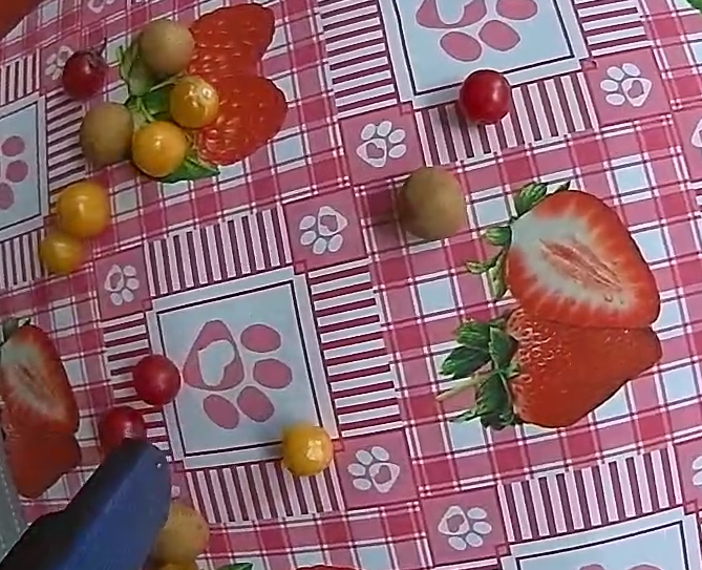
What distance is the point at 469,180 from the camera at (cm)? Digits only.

23.8

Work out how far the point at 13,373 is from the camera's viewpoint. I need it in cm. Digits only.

29.4

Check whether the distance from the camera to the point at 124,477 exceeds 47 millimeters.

Yep

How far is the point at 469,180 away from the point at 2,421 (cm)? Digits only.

25.7

